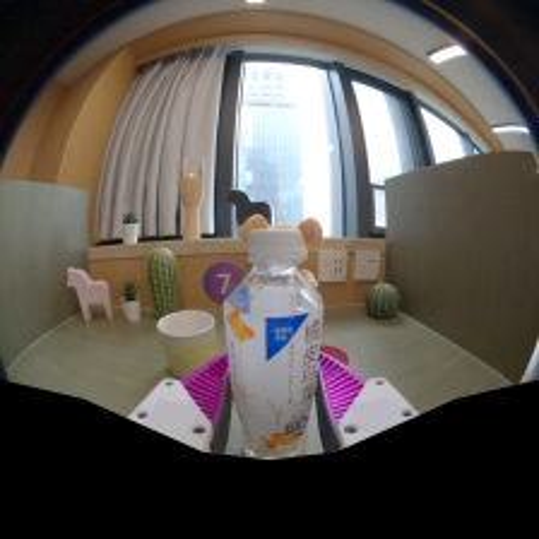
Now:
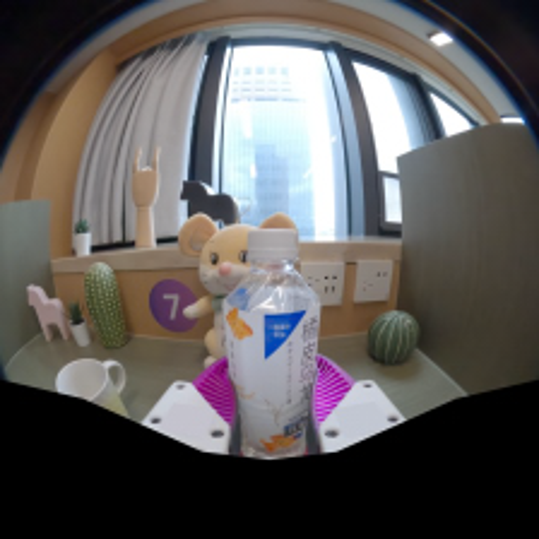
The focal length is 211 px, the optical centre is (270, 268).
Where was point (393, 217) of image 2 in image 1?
[380, 223]
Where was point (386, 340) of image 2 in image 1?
[377, 302]
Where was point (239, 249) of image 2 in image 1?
hidden
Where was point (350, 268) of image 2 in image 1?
[351, 256]
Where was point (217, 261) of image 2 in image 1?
hidden
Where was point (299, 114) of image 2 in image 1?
[304, 130]
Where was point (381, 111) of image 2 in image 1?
[375, 128]
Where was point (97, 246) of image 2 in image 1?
hidden
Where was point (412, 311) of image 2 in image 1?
[395, 283]
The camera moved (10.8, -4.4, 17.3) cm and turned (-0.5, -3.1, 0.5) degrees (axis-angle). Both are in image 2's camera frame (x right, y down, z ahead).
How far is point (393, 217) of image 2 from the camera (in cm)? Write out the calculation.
Same point in image 1: (380, 223)
Lens distortion: too large to triangulate
Estimated depth ~ 95.0 cm
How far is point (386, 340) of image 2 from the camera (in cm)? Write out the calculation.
Same point in image 1: (377, 302)
Lens distortion: too large to triangulate
Estimated depth ~ 29.9 cm
